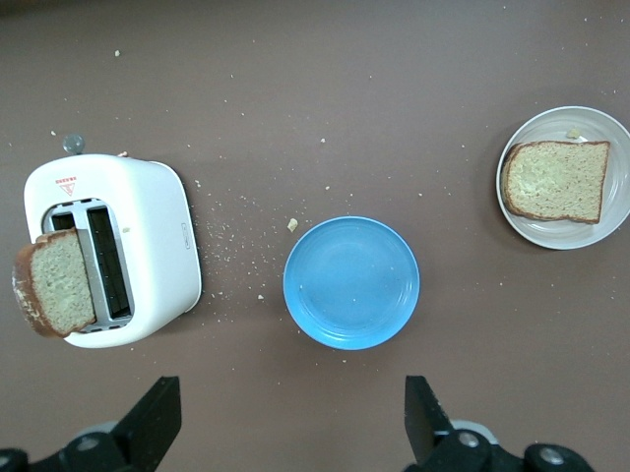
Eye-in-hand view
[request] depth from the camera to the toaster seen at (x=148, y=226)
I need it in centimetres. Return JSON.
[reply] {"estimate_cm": 43.8}
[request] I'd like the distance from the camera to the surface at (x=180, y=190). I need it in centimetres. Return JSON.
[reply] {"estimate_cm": 54.9}
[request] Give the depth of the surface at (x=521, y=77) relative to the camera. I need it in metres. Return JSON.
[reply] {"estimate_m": 0.540}
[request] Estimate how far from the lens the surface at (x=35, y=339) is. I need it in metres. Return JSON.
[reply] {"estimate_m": 0.610}
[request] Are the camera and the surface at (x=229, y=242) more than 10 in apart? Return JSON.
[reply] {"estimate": true}
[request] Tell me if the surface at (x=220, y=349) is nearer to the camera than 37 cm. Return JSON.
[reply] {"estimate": false}
